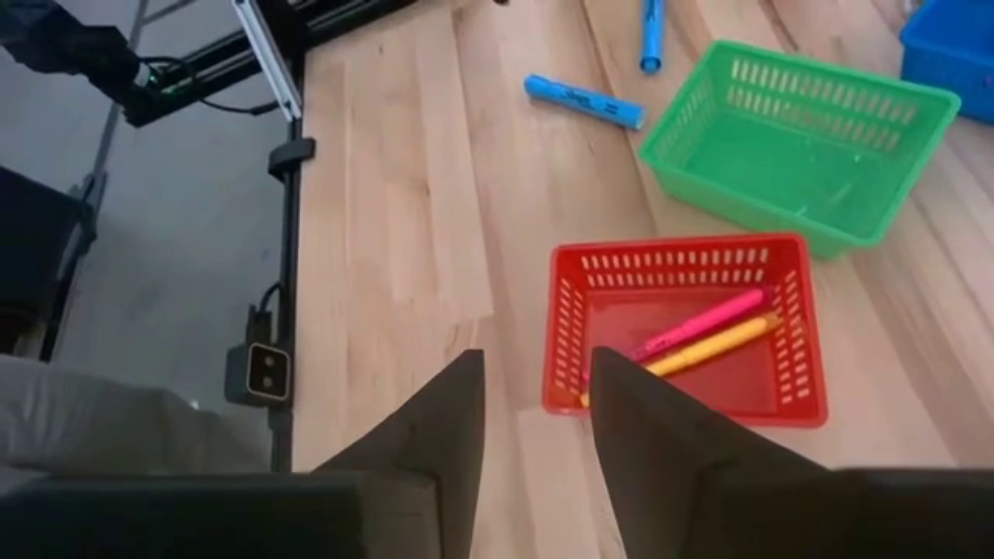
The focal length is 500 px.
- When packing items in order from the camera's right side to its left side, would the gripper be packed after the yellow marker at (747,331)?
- Yes.
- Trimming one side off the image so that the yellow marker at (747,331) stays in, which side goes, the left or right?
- Left.
